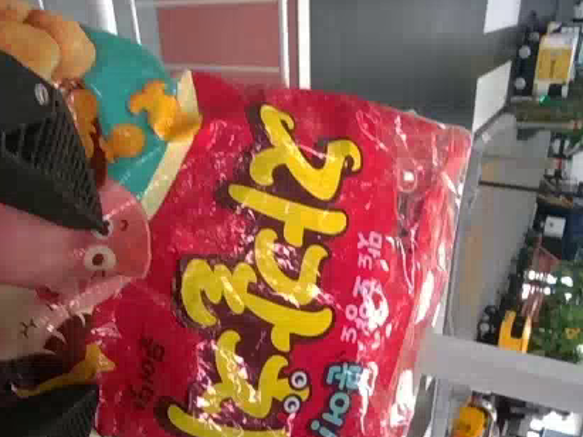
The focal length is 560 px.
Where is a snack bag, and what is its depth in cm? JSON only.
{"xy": [250, 305], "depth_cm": 18.4}
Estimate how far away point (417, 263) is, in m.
0.21
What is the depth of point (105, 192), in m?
0.17
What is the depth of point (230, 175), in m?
0.18
